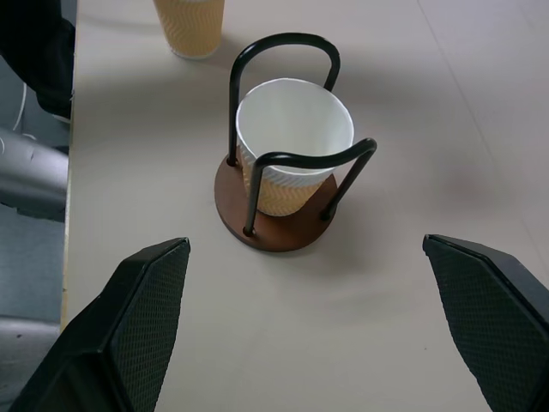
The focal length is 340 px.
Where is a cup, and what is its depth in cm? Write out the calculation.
Position in the image: (191, 23)
Endpoints: (163, 29), (220, 29)
Size in pixels = 220 - 163 = 57 px
Real size ≈ 5.3 cm
Distance from the camera = focal length × real size / size in pixels = 340 × 5.3 / 57 = 31.6 cm
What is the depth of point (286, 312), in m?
0.264
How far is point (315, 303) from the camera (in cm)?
27.0
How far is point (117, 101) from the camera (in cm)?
31.2
